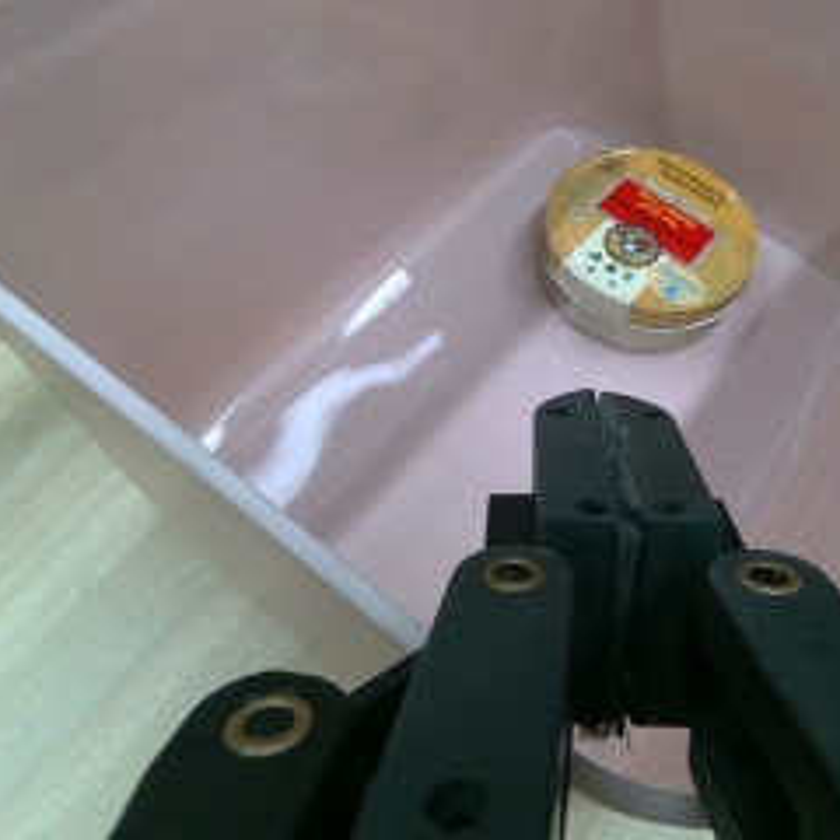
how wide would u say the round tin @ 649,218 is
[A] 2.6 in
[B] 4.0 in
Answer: A
